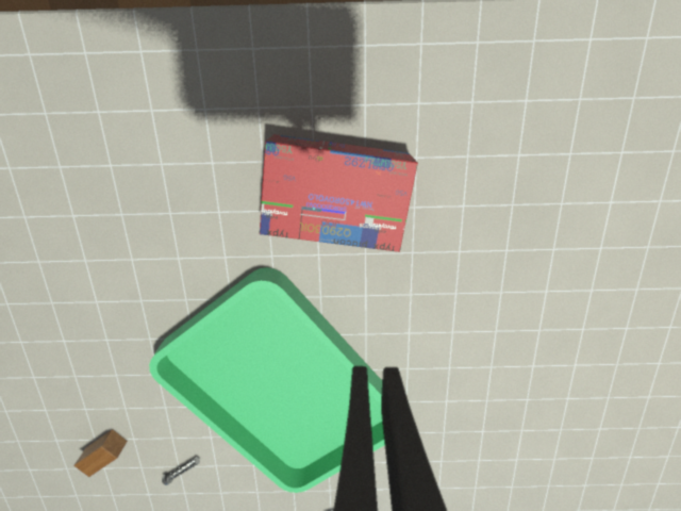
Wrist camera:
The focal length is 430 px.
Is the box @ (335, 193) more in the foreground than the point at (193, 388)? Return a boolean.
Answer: True
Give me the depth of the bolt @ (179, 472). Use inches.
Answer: Approx. 19.4 inches.
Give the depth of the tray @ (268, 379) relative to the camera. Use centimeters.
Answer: Approx. 45.2 centimeters.
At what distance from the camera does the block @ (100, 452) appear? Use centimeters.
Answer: Approx. 45.9 centimeters.
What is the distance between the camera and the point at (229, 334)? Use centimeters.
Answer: Approx. 43.1 centimeters.
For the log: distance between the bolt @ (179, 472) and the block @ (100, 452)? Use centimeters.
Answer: Approx. 8.8 centimeters.
